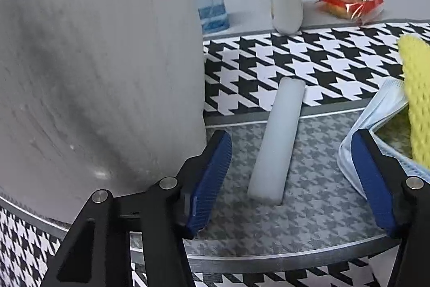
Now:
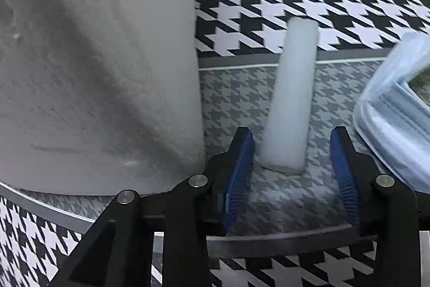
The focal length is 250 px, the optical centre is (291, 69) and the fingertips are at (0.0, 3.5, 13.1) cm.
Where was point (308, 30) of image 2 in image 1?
[295, 88]
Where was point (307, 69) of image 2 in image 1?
[291, 121]
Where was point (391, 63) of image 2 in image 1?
[369, 110]
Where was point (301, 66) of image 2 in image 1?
[286, 119]
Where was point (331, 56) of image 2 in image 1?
[315, 111]
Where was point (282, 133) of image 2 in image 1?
[267, 173]
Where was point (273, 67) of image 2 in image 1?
[265, 123]
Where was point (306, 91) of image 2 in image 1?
[289, 140]
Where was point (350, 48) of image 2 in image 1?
[332, 102]
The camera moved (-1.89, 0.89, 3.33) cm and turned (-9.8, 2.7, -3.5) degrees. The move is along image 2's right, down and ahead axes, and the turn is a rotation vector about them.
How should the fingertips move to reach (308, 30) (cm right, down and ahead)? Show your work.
In image 1: (295, 88)
Lens distortion: small
Without the rotation = (295, 88) rotated by (9.8, -2.7, 3.5) degrees = (283, 45)
Parallax in x = 283 - 308 = -25 px
Pixels from centre = 283 - 291 = -8 px
Depth = (focal length * move right - pixels from centre * move ahead) / parallax = (250 * (-1.89) - (-8) * 3.33) / (-25) = (-472.5 - (-26.64)) / (-25) = -445.86 / (-25) = 17.8 cm
Right of the camera = (x - centre x) * depth / focal length = (308 - 291) * 17.8 / 250 = 1.2 cm
Down from the camera = (y - centre y) * depth / focal length = (30 - 69) * 17.8 / 250 = -2.8 cm
Offset = (right, down, depth) - fingertips = (1.2, -2.8, 17.8) - (0.0, 3.5, 13.1) = (1.2, -6.3, 4.7) cm
Between the fingers? no
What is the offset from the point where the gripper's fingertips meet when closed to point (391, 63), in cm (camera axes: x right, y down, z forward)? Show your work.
In image 1: (369, 110)
Lens distortion: too large to triangulate
Depth: about 15.1 cm
Right of the camera: about 6.4 cm
Down from the camera: about -0.4 cm
Offset = (right, down, depth) - fingertips = (6.4, -0.4, 15.1) - (0.0, 3.5, 13.1) = (6.4, -3.9, 2.0) cm
Between the fingers? no
